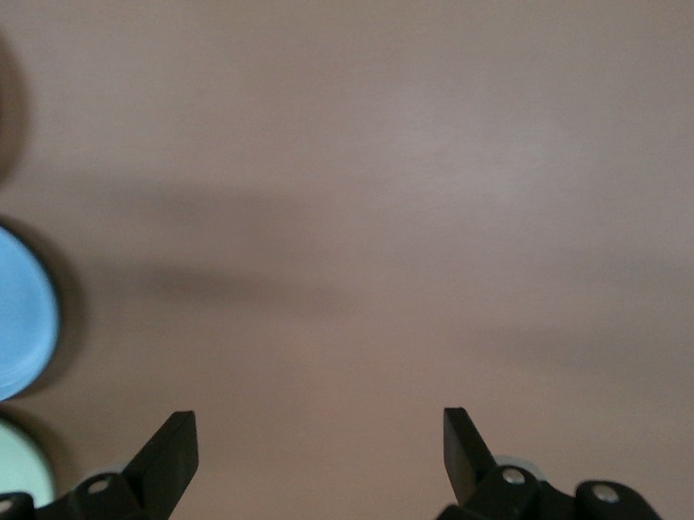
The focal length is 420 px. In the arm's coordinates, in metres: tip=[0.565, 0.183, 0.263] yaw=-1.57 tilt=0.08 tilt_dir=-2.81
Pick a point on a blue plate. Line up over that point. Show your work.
Blue plate: pixel (29, 311)
Going straight down, the gripper lands at: (329, 269)
Offset right in the image ≈ -0.298 m
Offset up in the image ≈ -0.035 m
Image right, in the arm's axes = (cos(yaw), sin(yaw)) = (cos(-1.57), sin(-1.57)) = (0.001, -1.000)
Image up, in the arm's axes = (-sin(yaw), cos(yaw)) = (1.000, 0.001)
Move = offset right × image right + offset up × image up = -0.298 × (0.001, -1.000) + (-0.035) × (1.000, 0.001) = (-0.035, 0.298) m
New position = tip + move = (0.565, 0.183) + (-0.035, 0.298) = (0.530, 0.481) m
Distance to move = √((-0.035)² + 0.298²) = 0.300 m
Lined up before the move (within 0.02 m)? 0.300 ≥ 0.02, so no
